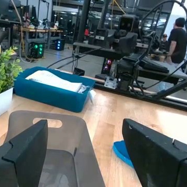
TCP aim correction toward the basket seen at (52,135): 0.043 m left / 0.134 m down
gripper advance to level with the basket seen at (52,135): 0.190 m
